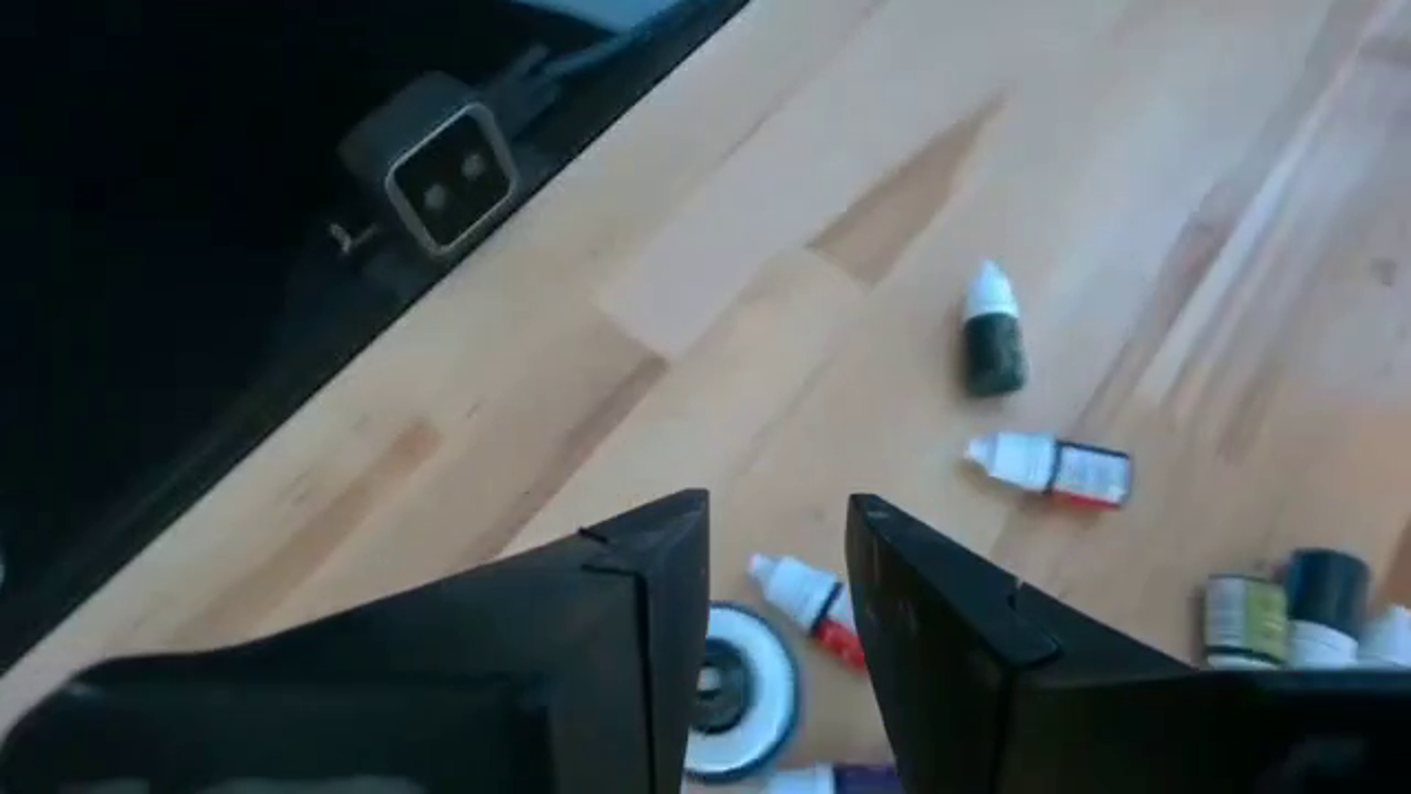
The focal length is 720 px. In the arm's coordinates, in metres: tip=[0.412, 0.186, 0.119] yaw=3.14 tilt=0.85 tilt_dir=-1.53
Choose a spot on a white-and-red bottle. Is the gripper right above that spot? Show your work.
White-and-red bottle: at (805, 605)
Where the gripper would land: (775, 641)
Gap right in the image ~ 0.009 m
Gap up in the image ~ 0.011 m
Image right, in the arm's axes = (cos(yaw), sin(yaw)) = (cos(3.14), sin(3.14)) = (-1.000, 0.002)
Image up, in the arm's axes = (-sin(yaw), cos(yaw)) = (-0.002, -1.000)
Move = gap right * image right + gap up * image up = 0.009 * (-1.000, 0.002) + 0.011 * (-0.002, -1.000) = (-0.009, -0.011) m
Goal = tip + move = (0.412, 0.186) + (-0.009, -0.011) = (0.403, 0.175) m
Length of the move = sqrt((-0.009)**2 + (-0.011)**2) = 0.014 m
Lined up (within 0.02 m)? 0.014 < 0.02, so yes
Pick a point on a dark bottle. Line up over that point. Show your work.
Dark bottle: at (995, 334)
Where the gripper would land: (775, 641)
Gap right in the image ~ 0.078 m
Gap up in the image ~ 0.099 m
Image right, in the arm's axes = (cos(yaw), sin(yaw)) = (cos(3.14), sin(3.14)) = (-1.000, 0.002)
Image up, in the arm's axes = (-sin(yaw), cos(yaw)) = (-0.002, -1.000)
Move = gap right * image right + gap up * image up = 0.078 * (-1.000, 0.002) + 0.099 * (-0.002, -1.000) = (-0.078, -0.099) m
Goal = tip + move = (0.412, 0.186) + (-0.078, -0.099) = (0.334, 0.087) m
Length of the move = sqrt((-0.078)**2 + (-0.099)**2) = 0.126 m
Lined up before moving (within 0.02 m)? 0.126 >= 0.02, so no
